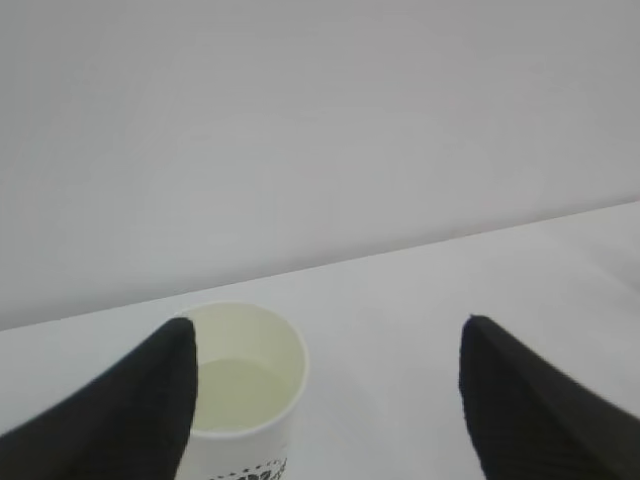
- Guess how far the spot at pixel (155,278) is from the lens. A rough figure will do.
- 462 millimeters.
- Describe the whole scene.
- A pale cup with dark lettering on its side sits on a white surface, in front of a plain light grey wall. Two dark gripper fingers reach in from the lower corners, the left one partly overlapping the cup.
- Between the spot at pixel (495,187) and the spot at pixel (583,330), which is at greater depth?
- The spot at pixel (495,187).
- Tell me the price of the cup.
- Can't tell from the photo.
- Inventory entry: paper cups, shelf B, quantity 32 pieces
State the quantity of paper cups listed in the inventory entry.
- The entry lists 32 pieces.
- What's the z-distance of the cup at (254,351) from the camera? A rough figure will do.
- 281 millimeters.
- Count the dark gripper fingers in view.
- Two.
